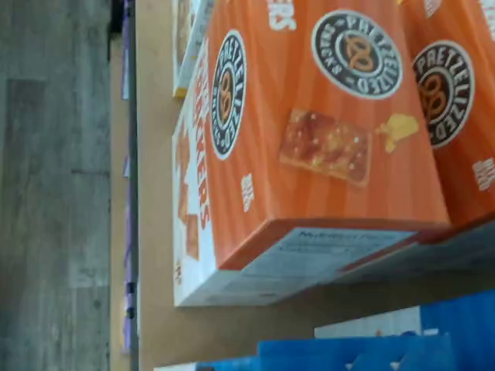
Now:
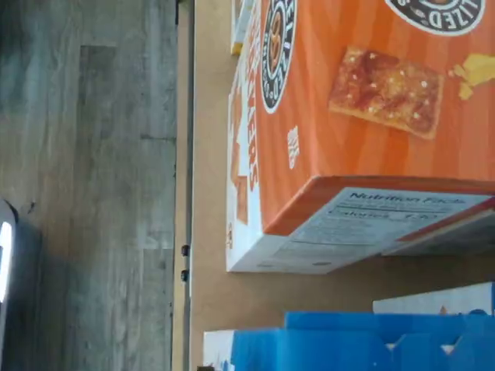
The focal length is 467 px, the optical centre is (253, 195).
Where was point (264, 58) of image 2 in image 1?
[213, 109]
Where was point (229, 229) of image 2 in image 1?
[178, 264]
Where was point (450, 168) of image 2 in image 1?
[380, 210]
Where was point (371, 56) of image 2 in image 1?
[312, 117]
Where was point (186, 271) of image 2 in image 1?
[133, 309]
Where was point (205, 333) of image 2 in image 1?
[155, 369]
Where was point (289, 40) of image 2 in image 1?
[239, 98]
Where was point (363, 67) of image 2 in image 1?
[306, 126]
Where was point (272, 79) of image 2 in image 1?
[223, 130]
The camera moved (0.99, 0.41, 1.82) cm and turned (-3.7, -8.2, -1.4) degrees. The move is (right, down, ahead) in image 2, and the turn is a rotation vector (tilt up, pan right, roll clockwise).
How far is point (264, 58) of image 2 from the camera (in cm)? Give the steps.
In image 1: (213, 109)
Lens distortion: small
With the camera's turn undone = (213, 109) rotated by (3.7, 8.2, 1.4) degrees = (282, 77)
Disparity in y = 77 - 58 = 19 px
Pixels from centre = 77 - 195 = -118 px
Depth = (focal length * move down - pixels from centre * move ahead) / disparity = (467 * 0.41 - (-118) * 1.82) / 19 = (191.47 - (-214.76)) / 19 = 406.23 / 19 = 21.4 cm
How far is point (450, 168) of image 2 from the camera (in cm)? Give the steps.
In image 1: (380, 210)
Lens distortion: small
With the camera's turn undone = (380, 210) rotated by (3.7, 8.2, 1.4) degrees = (455, 184)
Disparity in y = 184 - 168 = 16 px
Pixels from centre = 184 - 195 = -11 px
Depth = (focal length * move down - pixels from centre * move ahead) / disparity = (467 * 0.41 - (-11) * 1.82) / 16 = (191.47 - (-20.02)) / 16 = 211.49 / 16 = 13.2 cm
